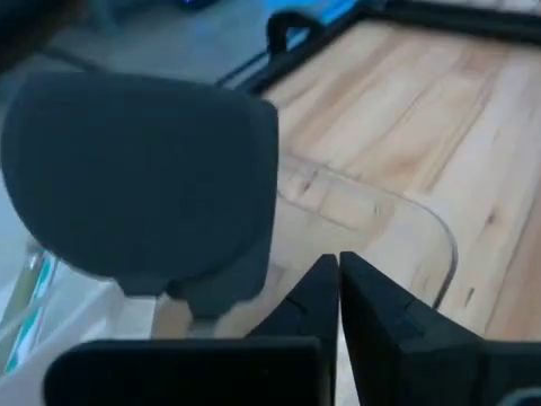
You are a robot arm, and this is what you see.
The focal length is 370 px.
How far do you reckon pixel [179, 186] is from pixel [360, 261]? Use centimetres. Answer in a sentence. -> From pixel [179, 186] to pixel [360, 261] it is 11.8 cm.
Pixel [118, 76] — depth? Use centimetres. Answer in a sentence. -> Pixel [118, 76] is at a depth of 17.9 cm.
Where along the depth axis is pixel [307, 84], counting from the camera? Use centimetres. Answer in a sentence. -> The estimated depth of pixel [307, 84] from the camera is 47.0 cm.
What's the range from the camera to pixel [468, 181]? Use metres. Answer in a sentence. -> The camera is separated from pixel [468, 181] by 0.310 m.
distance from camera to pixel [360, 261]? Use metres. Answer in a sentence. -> The depth of pixel [360, 261] is 0.097 m.
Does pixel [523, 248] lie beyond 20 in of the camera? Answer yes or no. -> no
